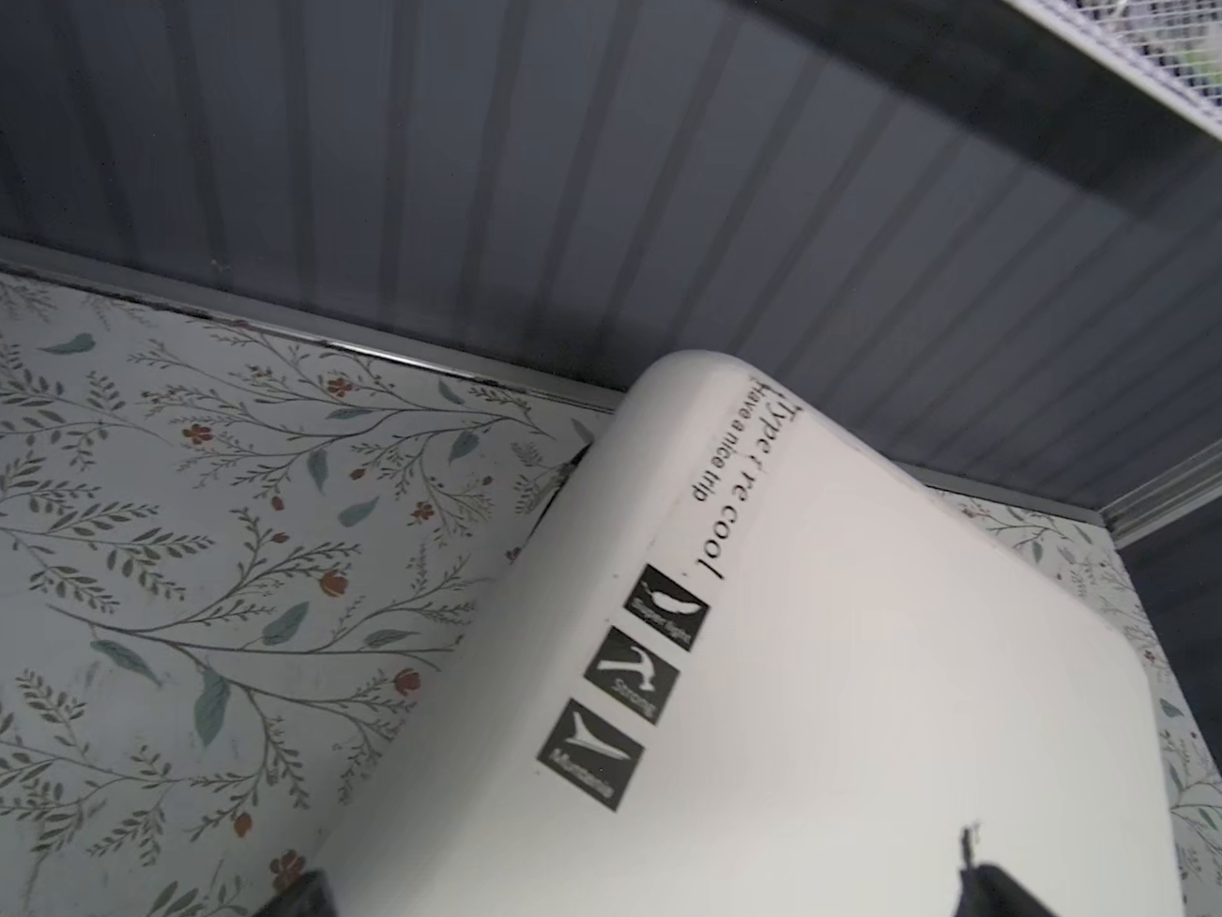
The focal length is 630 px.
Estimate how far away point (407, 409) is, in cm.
47.0
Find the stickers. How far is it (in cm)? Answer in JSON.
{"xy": [623, 685], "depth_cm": 20.3}
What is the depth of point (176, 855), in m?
0.306
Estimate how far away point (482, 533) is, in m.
0.447
